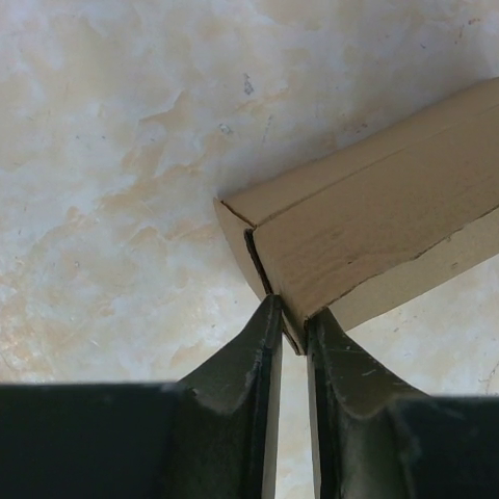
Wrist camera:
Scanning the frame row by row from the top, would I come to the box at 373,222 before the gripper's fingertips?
yes

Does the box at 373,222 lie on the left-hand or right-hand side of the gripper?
right

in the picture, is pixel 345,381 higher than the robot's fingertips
no

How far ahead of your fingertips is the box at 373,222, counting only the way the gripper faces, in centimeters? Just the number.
1.1

